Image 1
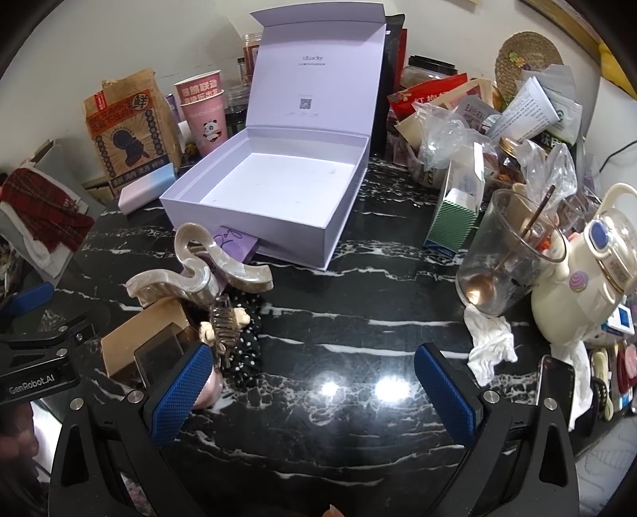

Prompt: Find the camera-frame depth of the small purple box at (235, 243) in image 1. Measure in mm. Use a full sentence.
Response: The camera is separated from the small purple box at (235, 243) in image 1 by 243 mm.

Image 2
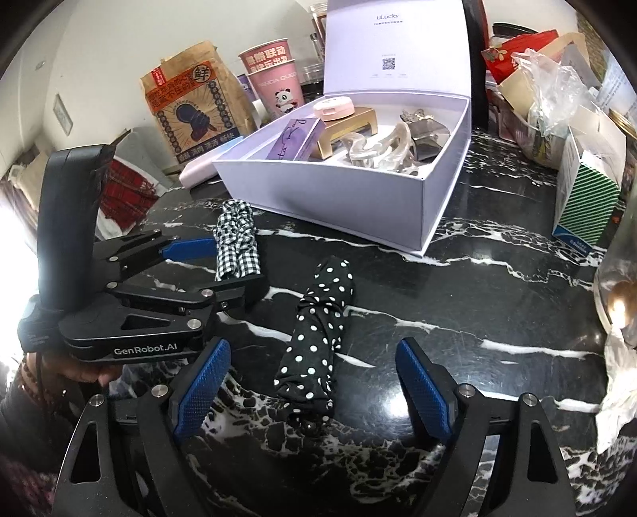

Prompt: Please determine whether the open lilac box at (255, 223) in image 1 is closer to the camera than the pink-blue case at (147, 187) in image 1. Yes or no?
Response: Yes

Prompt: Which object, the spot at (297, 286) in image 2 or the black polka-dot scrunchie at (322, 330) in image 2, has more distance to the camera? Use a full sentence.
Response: Seen from the camera, of the spot at (297, 286) in image 2 and the black polka-dot scrunchie at (322, 330) in image 2 the further one is the spot at (297, 286) in image 2.

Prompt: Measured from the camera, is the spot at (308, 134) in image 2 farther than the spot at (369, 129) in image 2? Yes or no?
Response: No

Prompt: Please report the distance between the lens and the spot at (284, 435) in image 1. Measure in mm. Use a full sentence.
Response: The estimated depth of the spot at (284, 435) in image 1 from the camera is 161 mm.

